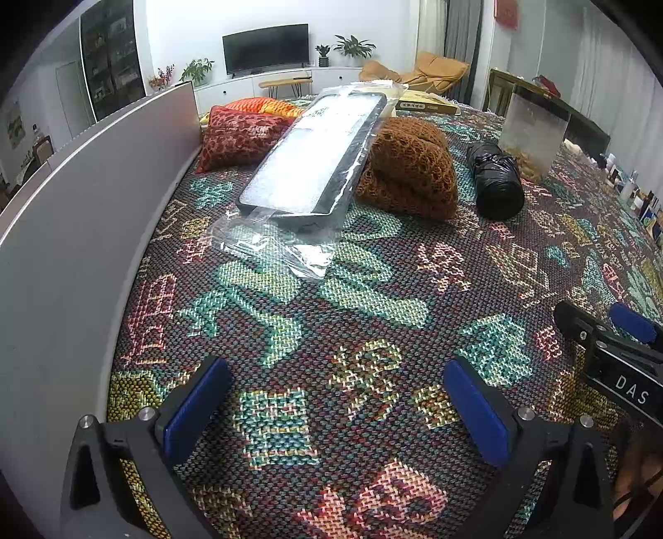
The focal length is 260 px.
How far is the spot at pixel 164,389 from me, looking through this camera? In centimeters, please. 9.9cm
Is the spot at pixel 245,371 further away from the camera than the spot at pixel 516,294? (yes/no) no
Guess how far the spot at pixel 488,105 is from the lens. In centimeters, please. 161.8cm
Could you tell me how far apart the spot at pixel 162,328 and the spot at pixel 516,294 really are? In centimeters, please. 21.6cm
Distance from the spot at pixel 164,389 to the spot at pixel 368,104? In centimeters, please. 25.3cm
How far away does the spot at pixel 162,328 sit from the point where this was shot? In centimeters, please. 12.0cm
